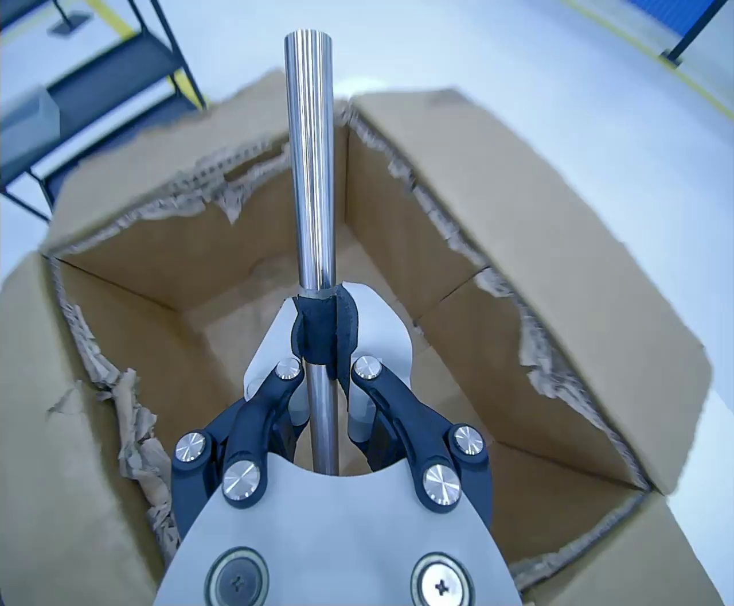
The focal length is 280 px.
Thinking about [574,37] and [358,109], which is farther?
[574,37]

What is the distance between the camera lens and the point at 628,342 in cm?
29.8

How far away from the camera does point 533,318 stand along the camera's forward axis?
1.017 ft

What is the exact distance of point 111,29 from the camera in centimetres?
141.9

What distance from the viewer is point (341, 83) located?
4.280 feet

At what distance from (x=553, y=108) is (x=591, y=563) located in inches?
69.53

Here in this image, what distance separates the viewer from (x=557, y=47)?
1.39m

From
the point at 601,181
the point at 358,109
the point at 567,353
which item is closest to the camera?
the point at 567,353

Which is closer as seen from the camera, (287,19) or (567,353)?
(567,353)

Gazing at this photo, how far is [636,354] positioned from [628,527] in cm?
18.4

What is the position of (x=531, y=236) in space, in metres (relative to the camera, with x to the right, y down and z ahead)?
(0.229, -0.079, 0.335)

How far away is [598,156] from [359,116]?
1448 mm

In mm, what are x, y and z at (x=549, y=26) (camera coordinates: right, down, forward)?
(1219, -1653, 1447)

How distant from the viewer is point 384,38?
4.612 ft

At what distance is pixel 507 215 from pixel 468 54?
5.414 ft

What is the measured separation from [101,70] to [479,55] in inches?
68.55

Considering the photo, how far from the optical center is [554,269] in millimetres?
323

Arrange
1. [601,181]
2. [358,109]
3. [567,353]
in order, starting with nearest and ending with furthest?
[567,353], [358,109], [601,181]

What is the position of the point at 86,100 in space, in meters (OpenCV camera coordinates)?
(-0.926, -0.707, 0.898)

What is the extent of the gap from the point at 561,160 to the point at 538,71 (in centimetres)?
61.4

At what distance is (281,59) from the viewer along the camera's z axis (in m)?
1.35

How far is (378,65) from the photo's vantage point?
1346mm

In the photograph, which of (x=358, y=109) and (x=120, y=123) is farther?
(x=120, y=123)
